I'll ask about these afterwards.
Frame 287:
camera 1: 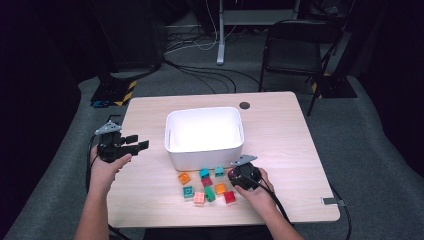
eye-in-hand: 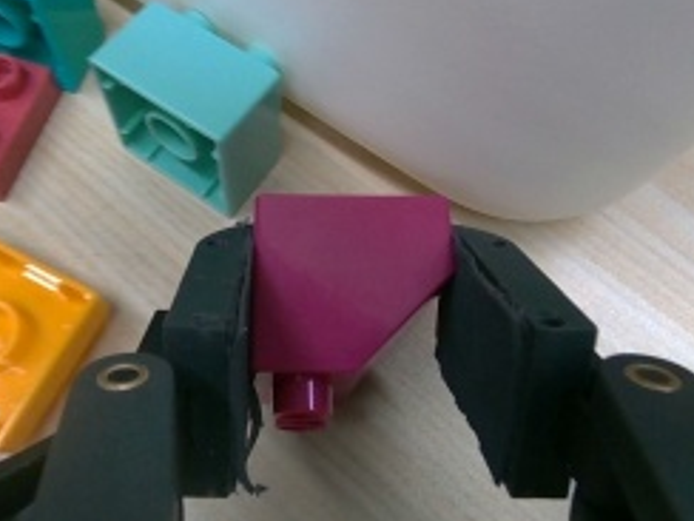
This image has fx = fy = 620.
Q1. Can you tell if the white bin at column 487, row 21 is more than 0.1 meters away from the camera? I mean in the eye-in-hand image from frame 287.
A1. No.

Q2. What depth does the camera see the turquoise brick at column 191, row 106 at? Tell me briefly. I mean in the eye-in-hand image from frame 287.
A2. Roughly 0.108 meters from the viewpoint.

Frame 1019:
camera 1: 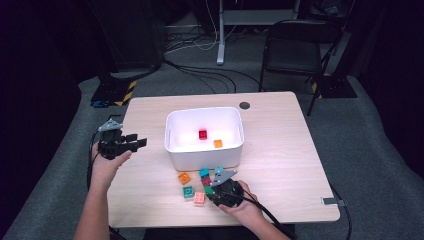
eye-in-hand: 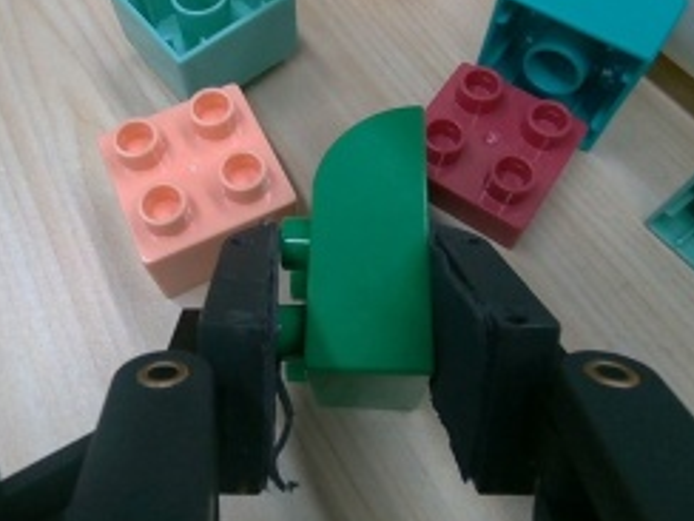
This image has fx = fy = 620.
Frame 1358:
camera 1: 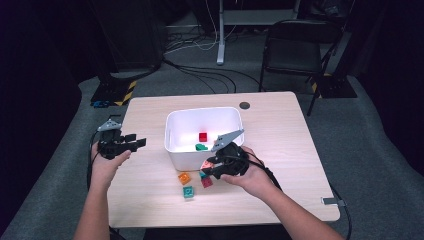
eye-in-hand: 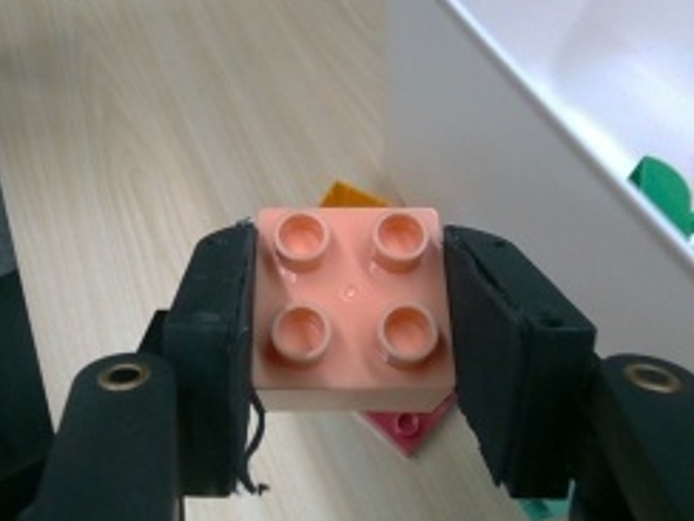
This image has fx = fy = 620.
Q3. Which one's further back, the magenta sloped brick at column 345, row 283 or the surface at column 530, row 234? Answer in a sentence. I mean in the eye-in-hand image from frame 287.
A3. I'd go with the surface at column 530, row 234.

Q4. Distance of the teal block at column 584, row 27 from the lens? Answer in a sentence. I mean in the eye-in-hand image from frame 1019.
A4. It's about 0.119 meters away.

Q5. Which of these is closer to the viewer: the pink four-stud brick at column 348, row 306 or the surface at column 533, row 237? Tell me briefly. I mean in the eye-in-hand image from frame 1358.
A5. Looks like the pink four-stud brick at column 348, row 306.

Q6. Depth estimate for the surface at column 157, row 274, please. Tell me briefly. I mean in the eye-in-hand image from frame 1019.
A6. 0.116 meters or so.

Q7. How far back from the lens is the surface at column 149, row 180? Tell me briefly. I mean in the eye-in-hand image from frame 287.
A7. Maybe 0.136 meters.

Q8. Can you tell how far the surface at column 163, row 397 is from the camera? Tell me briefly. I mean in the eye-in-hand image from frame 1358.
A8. 0.063 meters, roughly.

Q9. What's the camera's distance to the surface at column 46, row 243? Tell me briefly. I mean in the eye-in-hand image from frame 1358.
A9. Roughly 0.302 meters from the viewpoint.

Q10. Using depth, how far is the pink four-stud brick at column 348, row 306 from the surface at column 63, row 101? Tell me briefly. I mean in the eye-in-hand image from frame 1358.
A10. About 0.313 meters, straight-line.

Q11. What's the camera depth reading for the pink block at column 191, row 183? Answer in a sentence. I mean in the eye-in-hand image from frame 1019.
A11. It's 0.117 meters away.

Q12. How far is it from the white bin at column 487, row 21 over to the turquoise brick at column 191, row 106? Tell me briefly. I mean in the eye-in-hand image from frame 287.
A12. Estimated: 0.053 meters.

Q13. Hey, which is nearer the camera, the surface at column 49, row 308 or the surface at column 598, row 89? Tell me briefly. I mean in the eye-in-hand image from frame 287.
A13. Should be the surface at column 598, row 89.

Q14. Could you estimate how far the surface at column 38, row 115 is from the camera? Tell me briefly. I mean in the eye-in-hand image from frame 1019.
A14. 0.146 meters or so.

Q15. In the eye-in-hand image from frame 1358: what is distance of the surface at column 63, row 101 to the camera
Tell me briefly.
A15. Around 0.346 meters.

